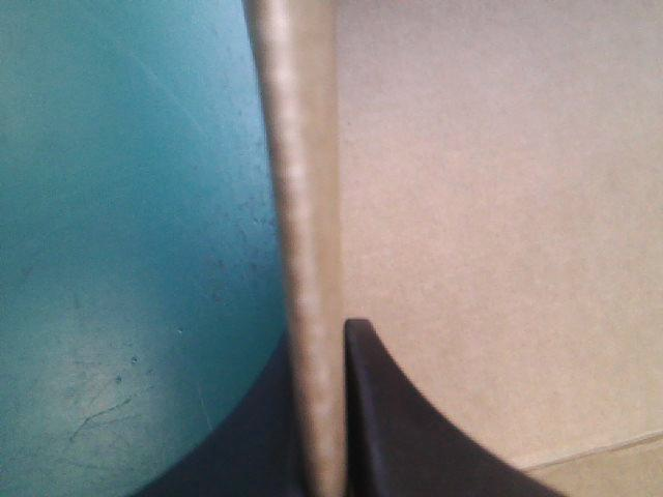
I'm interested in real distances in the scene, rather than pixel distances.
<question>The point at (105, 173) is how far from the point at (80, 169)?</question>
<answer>about 0.5 inches</answer>
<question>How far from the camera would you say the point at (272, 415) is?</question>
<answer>about 3.1 inches</answer>
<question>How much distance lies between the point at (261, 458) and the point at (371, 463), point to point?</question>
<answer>about 0.6 inches</answer>
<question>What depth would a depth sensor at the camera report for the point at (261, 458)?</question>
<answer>about 2.6 inches</answer>
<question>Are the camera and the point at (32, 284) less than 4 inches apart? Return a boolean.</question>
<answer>false</answer>
